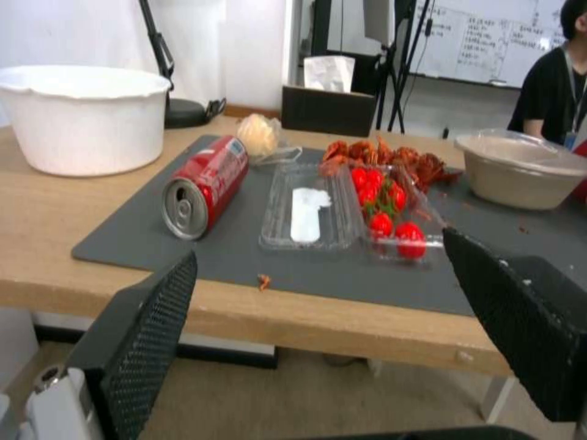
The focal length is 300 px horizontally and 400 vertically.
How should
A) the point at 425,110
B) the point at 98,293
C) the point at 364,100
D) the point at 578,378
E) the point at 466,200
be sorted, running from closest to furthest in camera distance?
the point at 578,378, the point at 98,293, the point at 466,200, the point at 364,100, the point at 425,110

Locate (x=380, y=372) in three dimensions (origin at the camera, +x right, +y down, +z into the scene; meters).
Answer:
(0.365, 0.461, 1.224)

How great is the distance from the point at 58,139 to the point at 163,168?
0.140m

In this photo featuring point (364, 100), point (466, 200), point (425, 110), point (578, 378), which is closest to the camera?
point (578, 378)

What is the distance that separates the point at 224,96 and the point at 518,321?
82.7cm

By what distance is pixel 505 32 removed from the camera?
2.280 meters

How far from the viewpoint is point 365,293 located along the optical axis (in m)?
0.293

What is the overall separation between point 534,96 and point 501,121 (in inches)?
47.12

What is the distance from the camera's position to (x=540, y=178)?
43.8cm

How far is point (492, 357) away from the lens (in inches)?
9.99

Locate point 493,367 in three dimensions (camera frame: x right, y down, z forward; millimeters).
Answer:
(176, 94, 256)

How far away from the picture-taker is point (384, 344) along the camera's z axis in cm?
25.8

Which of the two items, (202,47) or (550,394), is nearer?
(550,394)

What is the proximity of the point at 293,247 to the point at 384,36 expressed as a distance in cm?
121.1

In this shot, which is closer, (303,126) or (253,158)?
(253,158)

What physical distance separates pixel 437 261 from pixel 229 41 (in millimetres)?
663

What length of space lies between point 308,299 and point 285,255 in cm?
6.0

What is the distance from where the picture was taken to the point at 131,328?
76 millimetres

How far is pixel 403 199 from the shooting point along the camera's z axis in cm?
41.9

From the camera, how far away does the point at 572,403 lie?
0.228ft

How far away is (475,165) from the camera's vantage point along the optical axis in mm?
488

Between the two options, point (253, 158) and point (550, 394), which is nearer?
point (550, 394)

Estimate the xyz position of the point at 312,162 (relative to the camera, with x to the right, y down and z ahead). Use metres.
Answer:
(0.038, -0.088, 0.569)
